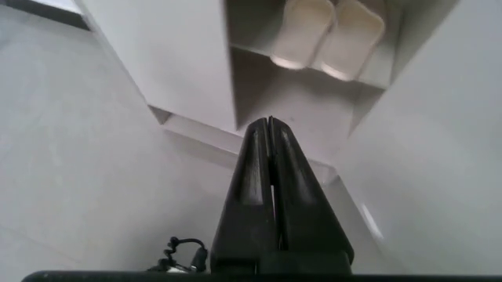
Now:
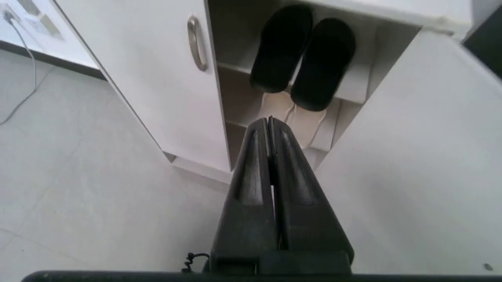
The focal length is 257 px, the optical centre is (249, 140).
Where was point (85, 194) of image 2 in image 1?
[53, 162]
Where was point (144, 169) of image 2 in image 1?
[126, 134]
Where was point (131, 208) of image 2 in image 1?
[106, 180]
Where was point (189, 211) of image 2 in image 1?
[177, 185]
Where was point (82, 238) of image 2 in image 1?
[44, 215]
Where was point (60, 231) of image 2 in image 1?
[18, 205]
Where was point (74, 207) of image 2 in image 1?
[39, 178]
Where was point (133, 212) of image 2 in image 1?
[109, 185]
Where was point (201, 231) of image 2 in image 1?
[192, 211]
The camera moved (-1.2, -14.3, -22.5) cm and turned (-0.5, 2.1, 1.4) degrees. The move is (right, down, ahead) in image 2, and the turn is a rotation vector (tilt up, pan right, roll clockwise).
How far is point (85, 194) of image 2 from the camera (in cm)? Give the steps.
Same point in image 1: (53, 162)
Lens distortion: small
Without the rotation = (53, 162) rotated by (0.5, -2.1, -1.4) degrees = (38, 165)
Disparity in x = 38 - 85 = -47 px
Pixels from centre = 38 - 249 = -211 px
Depth = (focal length × move right - pixels from centre × move ahead) / disparity = (257 × (-1.2) - (-211) × (-22.5)) / (-47) = (-308.4 - 4747.5) / (-47) = -5055.9 / (-47) = 107.6 cm
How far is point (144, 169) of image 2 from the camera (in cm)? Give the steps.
Same point in image 1: (126, 134)
Lens distortion: small
Without the rotation = (126, 134) rotated by (0.5, -2.1, -1.4) degrees = (114, 135)
Disparity in y = 135 - 169 = -34 px
Pixels from centre = 135 - 140 = -5 px
Depth = (focal length × move down - pixels from centre × move ahead) / disparity = (257 × (-14.3) - (-5) × (-22.5)) / (-34) = (-3675.1 - 112.5) / (-34) = -3787.6 / (-34) = 111.4 cm
